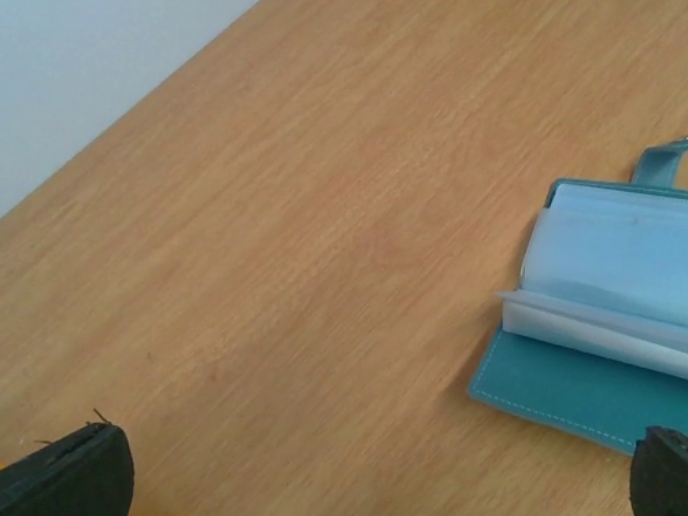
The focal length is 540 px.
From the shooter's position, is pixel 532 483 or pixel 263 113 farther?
pixel 263 113

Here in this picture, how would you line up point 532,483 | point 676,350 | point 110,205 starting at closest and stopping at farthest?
point 676,350, point 532,483, point 110,205

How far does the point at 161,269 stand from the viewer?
406 millimetres

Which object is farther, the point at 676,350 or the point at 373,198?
the point at 373,198

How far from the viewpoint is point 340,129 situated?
1.376 ft

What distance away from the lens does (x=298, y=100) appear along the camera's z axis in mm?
459

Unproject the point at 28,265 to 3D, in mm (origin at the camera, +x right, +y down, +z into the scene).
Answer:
(-268, 7, 470)

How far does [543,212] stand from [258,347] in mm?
189

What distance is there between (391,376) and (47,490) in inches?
9.05

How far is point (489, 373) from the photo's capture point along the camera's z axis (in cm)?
24.7

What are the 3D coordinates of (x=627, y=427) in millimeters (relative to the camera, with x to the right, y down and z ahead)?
(117, 70, 212)

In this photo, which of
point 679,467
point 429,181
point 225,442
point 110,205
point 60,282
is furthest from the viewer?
point 110,205

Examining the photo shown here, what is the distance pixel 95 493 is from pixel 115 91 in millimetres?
529

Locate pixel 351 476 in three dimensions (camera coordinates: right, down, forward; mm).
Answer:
(4, 111, 270)

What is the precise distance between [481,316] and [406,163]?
5.19 inches

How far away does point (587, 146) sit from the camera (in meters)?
0.327

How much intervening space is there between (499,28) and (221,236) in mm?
270

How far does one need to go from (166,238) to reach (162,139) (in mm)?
124

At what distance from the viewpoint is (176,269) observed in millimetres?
400

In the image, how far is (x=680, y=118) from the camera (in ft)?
1.026

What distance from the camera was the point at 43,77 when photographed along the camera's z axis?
49.4 cm

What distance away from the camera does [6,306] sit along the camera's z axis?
44.9 cm
